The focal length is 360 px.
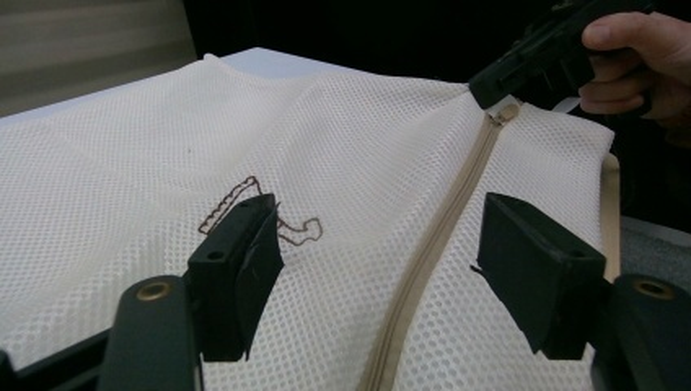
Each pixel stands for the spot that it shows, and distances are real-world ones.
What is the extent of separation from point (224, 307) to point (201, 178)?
23.5cm

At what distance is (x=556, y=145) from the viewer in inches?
10.89

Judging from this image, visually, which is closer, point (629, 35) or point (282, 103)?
point (629, 35)

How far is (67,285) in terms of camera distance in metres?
0.186

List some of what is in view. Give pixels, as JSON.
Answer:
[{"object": "zipper", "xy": [440, 237]}]

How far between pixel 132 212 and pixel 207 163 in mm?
73

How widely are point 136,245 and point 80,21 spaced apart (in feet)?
4.448

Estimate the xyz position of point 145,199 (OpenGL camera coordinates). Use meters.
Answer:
(-0.146, -0.003, -0.257)

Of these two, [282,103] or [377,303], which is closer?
[377,303]

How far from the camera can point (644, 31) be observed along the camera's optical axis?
22.6cm

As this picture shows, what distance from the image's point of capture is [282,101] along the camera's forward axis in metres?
0.392

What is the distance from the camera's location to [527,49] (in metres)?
0.255

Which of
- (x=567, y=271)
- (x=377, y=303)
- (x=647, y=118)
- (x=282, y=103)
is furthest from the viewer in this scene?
(x=282, y=103)

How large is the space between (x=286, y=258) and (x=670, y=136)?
337 millimetres

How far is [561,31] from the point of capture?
0.808ft

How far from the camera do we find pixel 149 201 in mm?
256

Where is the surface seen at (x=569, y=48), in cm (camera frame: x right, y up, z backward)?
(15.8, 10.4, -24.8)

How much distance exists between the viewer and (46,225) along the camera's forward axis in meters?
0.232
